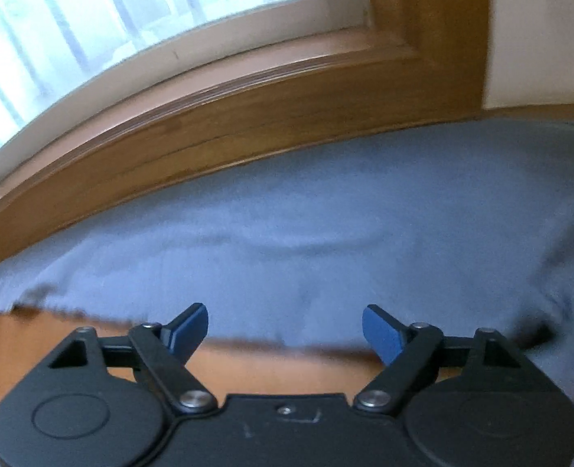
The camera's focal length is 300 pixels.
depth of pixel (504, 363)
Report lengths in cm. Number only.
7
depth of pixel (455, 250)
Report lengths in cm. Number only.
20
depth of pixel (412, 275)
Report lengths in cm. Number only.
20
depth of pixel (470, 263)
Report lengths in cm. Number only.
19
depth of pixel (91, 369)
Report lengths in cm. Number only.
6
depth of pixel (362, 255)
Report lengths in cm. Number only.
22
